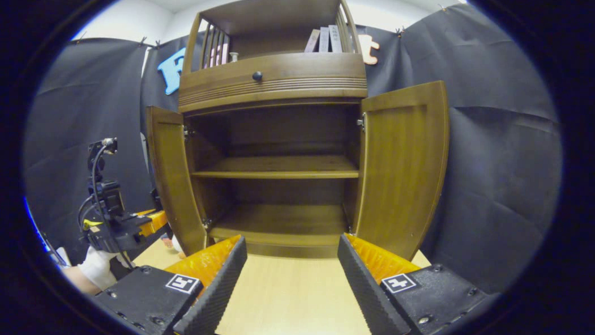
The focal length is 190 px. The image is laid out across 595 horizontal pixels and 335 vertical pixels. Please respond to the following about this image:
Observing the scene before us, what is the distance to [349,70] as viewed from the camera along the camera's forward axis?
0.402 m

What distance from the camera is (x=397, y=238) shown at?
0.948ft

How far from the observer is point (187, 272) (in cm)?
7.8

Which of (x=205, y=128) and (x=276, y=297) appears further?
(x=205, y=128)

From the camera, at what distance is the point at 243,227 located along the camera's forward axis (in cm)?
67.5

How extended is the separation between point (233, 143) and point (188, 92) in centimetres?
39.9

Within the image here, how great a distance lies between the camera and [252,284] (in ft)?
1.512

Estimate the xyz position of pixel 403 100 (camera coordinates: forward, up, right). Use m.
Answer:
(0.248, 0.128, 0.179)

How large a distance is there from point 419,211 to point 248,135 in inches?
29.46

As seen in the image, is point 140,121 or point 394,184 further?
point 140,121

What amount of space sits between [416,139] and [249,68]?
0.447 meters

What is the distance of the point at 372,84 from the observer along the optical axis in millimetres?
930

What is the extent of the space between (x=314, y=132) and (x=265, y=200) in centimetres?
45.2

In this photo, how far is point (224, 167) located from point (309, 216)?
424 mm

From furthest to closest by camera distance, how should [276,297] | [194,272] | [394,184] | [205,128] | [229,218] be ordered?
1. [229,218]
2. [205,128]
3. [276,297]
4. [394,184]
5. [194,272]

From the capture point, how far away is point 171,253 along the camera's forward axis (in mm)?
534

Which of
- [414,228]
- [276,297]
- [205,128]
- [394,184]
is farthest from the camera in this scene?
[205,128]

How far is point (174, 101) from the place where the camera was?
767 mm

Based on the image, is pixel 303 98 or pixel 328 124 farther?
pixel 328 124

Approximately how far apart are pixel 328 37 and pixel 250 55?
1.359 ft

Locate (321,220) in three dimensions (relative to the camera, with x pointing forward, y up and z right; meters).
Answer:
(0.723, -0.249, 0.101)

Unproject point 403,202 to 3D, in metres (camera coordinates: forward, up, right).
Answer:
(0.284, -0.072, 0.193)

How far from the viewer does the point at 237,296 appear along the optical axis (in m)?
0.402
